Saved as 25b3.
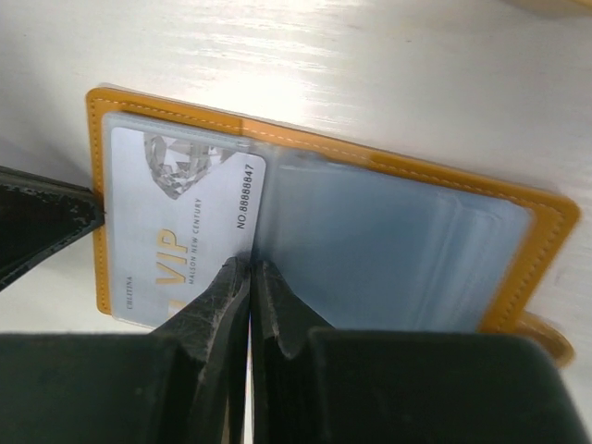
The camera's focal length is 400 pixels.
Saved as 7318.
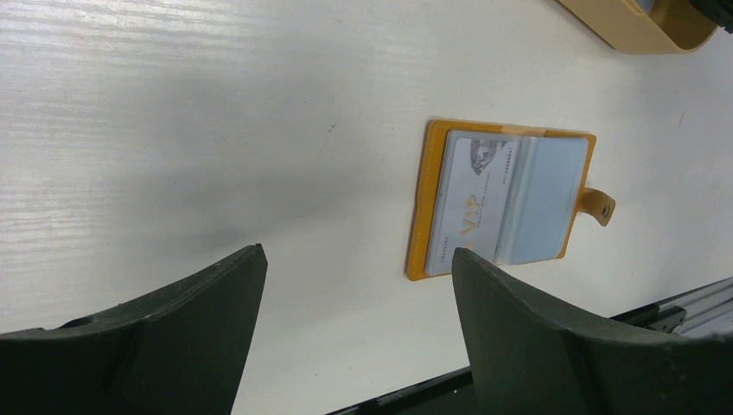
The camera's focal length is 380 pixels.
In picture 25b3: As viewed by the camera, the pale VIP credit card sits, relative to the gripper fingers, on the left.
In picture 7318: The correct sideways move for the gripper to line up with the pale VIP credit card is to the right.
